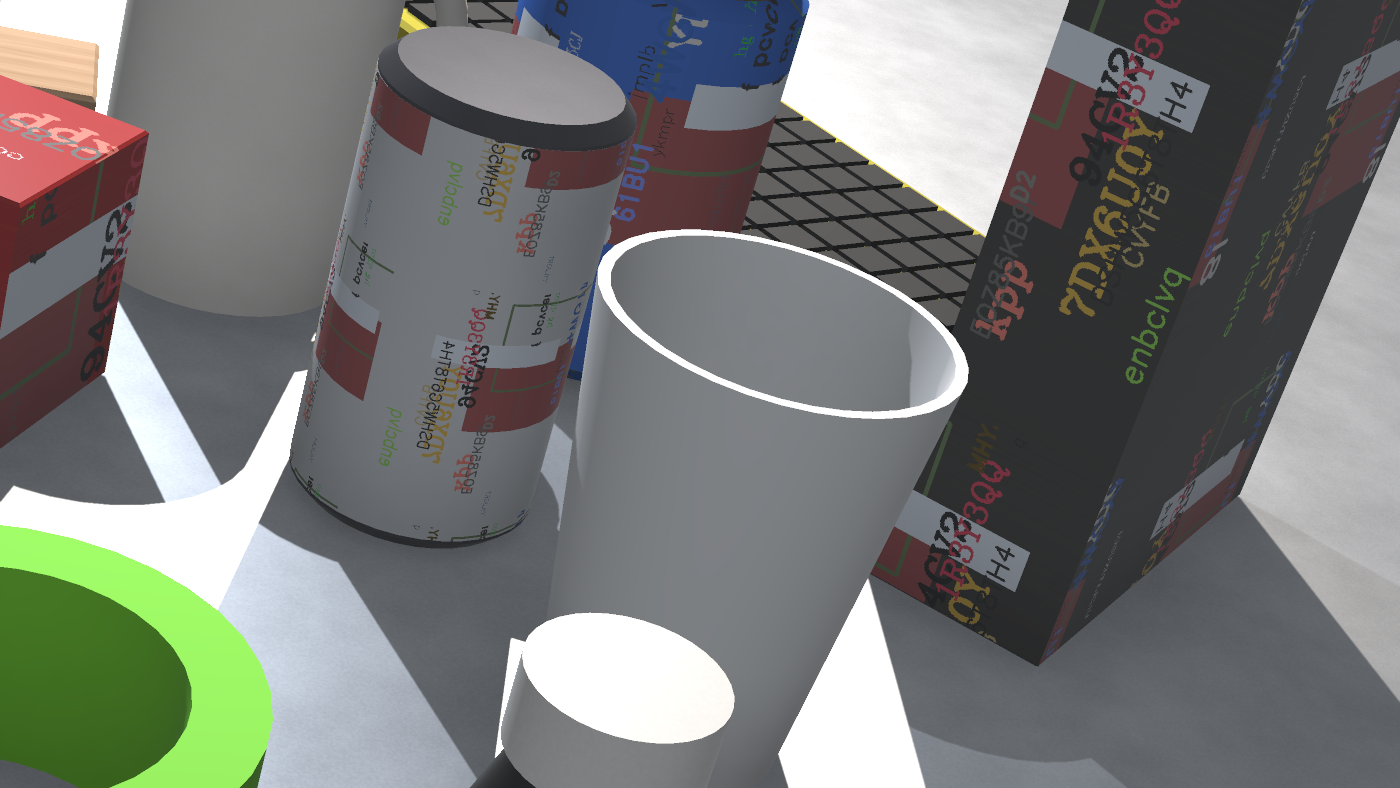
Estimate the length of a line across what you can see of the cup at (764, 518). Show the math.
Real size ~ 7.5 cm
Endpoints: (575, 422), (870, 572)
Size in pixels = sqrt((870 - 575)**2 + (572 - 422)**2) = 331 px
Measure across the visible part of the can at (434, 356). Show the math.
Real size ~ 13.3 cm
Endpoints: (385, 539), (522, 36)
Size in pixels = sqrt((522 - 385)**2 + (539 - 36)**2) = 521 px
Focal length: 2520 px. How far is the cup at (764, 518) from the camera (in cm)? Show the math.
Distance = focal length * real size / size in pixels = 2520 * 7.5 / 331 = 57.1 cm
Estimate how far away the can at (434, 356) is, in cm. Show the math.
Distance = focal length * real size / size in pixels = 2520 * 13.3 / 521 = 64.3 cm
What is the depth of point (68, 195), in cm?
62.4
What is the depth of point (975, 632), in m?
0.69
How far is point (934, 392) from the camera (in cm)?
57.7
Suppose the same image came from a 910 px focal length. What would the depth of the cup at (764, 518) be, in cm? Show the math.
Distance = focal length * real size / size in pixels = 910 * 7.5 / 331 = 20.6 cm
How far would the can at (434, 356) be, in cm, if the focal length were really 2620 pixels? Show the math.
Distance = focal length * real size / size in pixels = 2620 * 13.3 / 521 = 66.9 cm
